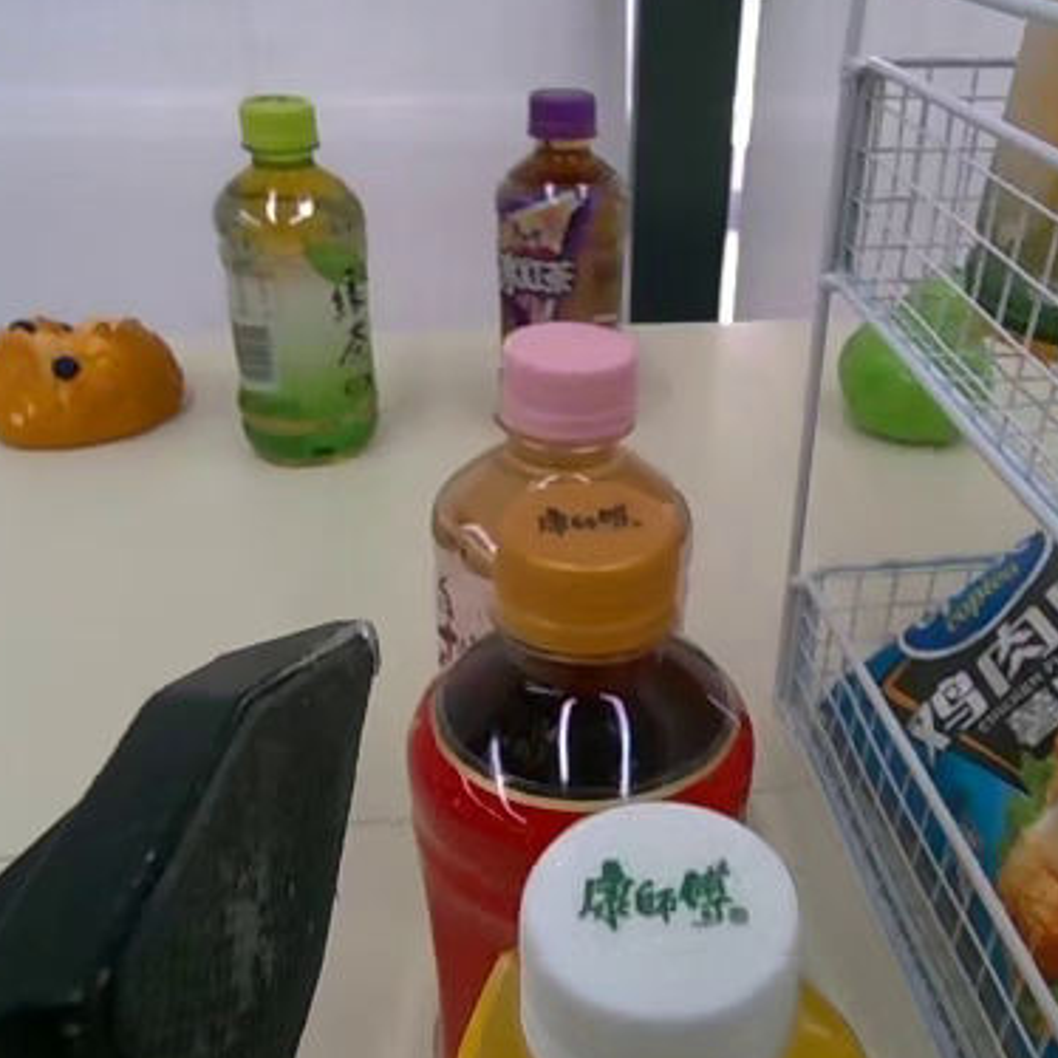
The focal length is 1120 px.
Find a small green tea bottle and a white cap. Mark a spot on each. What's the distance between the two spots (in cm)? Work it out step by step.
Small green tea bottle: pixel (287, 216), depth ≈ 46.2 cm
White cap: pixel (657, 923), depth ≈ 11.4 cm
Offset across the image ≈ 23.6 cm
Depth offset = 46.2 − 11.4 = 34.8 cm
Total distance = √(offset across the image² + depth offset²) = √(23.6² + 34.8²) = 42.0 cm
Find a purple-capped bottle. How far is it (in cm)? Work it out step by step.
Position in the image: (564, 207)
Edges: (499, 213), (626, 208)
Size in pixels = √((626 − 499)² + (213 − 208)²) = 127 px
Physical size ≈ 5.8 cm
Depth = focal length × physical size / size in pixels = 1120 × 5.8 / 127 = 51.1 cm
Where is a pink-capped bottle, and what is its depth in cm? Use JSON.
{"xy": [564, 371], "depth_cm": 22.8}
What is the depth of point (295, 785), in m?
0.081
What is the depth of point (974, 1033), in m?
0.260
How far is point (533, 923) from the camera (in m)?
0.114
